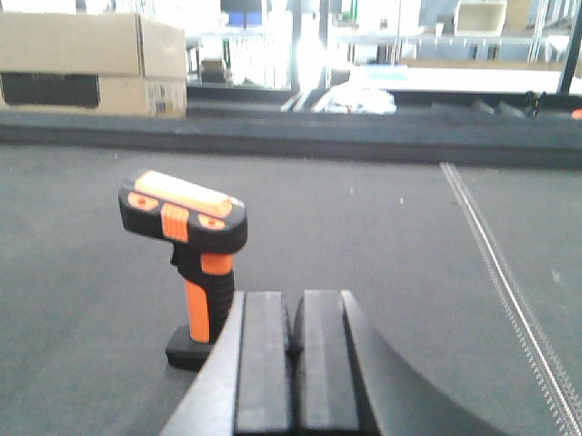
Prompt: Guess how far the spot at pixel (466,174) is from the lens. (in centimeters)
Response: 88.0 centimeters, roughly.

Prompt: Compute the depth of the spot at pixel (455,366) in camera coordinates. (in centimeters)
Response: Its depth is about 42.5 centimeters.

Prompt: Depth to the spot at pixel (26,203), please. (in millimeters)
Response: About 774 millimeters from the camera.

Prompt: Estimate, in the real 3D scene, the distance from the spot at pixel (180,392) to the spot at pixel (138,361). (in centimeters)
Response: About 6.1 centimeters apart.

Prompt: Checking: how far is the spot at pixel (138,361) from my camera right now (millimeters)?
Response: I'd say 431 millimeters.

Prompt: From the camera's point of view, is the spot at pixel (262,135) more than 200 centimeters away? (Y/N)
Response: N.

